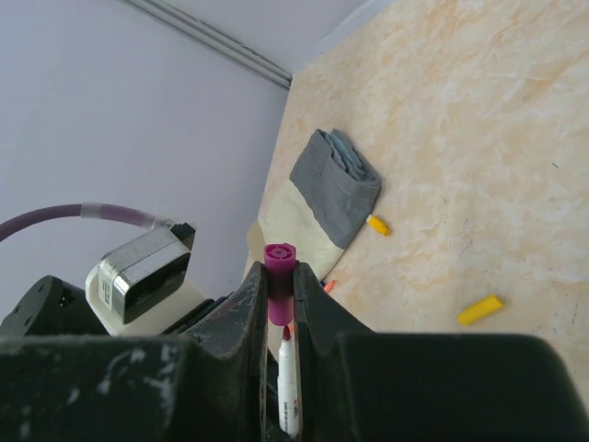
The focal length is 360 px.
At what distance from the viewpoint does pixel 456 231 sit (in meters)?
0.369

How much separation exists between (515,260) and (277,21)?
671 millimetres

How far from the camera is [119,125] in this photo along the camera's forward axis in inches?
28.56

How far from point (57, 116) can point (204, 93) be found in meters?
0.299

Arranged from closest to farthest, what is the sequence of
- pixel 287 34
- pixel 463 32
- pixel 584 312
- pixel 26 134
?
pixel 584 312 < pixel 463 32 < pixel 26 134 < pixel 287 34

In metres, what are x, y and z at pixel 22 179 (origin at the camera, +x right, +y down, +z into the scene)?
(-0.487, -0.080, 0.639)

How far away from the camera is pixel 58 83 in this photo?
67.3cm

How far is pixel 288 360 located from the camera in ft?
0.540

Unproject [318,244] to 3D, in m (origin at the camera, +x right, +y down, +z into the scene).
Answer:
(0.036, 0.030, 0.531)

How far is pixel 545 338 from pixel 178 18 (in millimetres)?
859

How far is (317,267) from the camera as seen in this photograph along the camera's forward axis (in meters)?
0.527

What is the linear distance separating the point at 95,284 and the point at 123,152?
615 mm

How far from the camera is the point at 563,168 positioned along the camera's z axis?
0.300 m

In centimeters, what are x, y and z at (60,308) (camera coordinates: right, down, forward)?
(-14.8, 5.3, 22.6)

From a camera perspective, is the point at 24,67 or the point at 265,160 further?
the point at 265,160

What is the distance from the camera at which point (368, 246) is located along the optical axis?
0.473 metres

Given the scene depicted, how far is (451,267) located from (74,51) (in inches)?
30.25

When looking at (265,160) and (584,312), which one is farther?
(265,160)

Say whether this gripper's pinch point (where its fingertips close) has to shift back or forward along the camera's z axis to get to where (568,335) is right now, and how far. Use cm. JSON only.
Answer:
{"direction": "forward", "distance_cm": 11.5}

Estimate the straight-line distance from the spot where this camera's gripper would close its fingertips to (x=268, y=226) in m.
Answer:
0.496

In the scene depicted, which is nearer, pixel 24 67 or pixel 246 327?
pixel 246 327

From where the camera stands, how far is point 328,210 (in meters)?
0.523

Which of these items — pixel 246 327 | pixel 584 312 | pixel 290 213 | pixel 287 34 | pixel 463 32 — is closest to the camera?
pixel 246 327

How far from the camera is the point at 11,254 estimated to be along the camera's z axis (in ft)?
2.063

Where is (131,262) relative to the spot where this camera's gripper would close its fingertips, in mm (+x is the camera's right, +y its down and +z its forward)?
(-78, -1, 30)

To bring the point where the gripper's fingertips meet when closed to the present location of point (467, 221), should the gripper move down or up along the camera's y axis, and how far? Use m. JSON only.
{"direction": "up", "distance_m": 0.023}

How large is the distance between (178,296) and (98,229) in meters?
0.572
